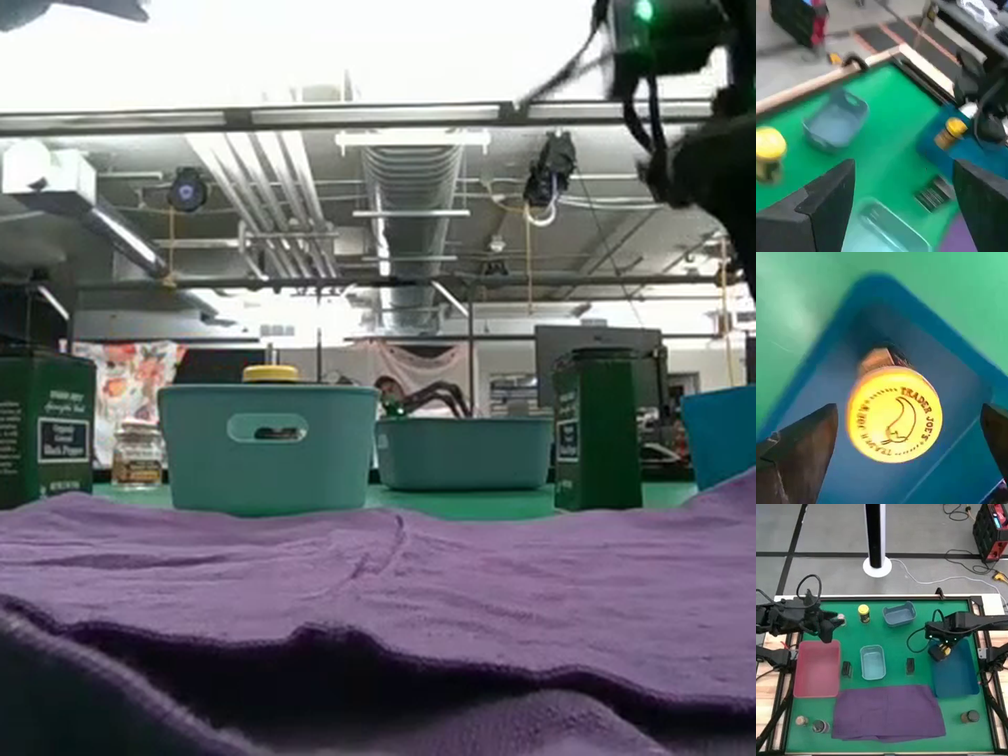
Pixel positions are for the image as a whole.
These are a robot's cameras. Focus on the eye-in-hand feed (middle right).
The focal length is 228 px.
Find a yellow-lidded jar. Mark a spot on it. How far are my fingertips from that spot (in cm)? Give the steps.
Where the fingertips would meet: pixel (915, 415), depth ≈ 10.9 cm
Yellow-lidded jar: pixel (895, 414), depth ≈ 11.5 cm
Forward = object depth - fingertip depth = 11.5 - 10.9 = 0.6 cm
Right of the fingertips ≈ -1.0 cm
Down from the fingertips ≈ 0.1 cm
Distance = √(forward² + right² + down²) = √(0.6² + (-1.0)² + 0.1²) = 1.2 cm
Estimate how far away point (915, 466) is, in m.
0.261
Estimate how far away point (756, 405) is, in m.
0.221
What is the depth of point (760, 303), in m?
0.196
